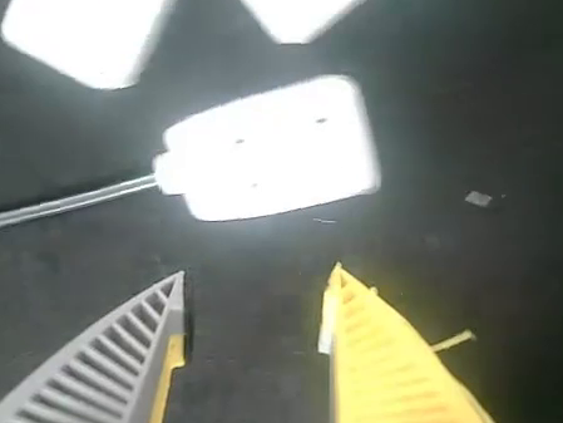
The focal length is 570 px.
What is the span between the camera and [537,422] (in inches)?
7.58

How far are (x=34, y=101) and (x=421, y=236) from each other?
0.120 meters

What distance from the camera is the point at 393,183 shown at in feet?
0.554

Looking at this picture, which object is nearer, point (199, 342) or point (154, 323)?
point (154, 323)

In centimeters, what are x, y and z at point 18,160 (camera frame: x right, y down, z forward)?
(-7.8, -1.5, 16.5)

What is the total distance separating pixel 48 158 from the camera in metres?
0.165

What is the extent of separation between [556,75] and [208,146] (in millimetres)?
97

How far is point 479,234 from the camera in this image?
0.173m

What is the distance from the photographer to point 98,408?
0.086 meters

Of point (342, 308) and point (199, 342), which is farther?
point (199, 342)

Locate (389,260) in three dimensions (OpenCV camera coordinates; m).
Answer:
(0.033, 0.015, 0.176)

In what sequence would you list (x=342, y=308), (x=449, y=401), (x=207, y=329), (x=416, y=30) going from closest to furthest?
(x=449, y=401) < (x=342, y=308) < (x=416, y=30) < (x=207, y=329)

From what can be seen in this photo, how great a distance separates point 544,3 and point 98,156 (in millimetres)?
129

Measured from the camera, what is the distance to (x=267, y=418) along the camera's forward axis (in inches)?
7.57

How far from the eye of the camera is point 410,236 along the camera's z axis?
0.570ft

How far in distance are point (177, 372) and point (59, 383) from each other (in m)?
0.101

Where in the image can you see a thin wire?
(11, 215)

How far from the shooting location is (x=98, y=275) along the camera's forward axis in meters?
0.177
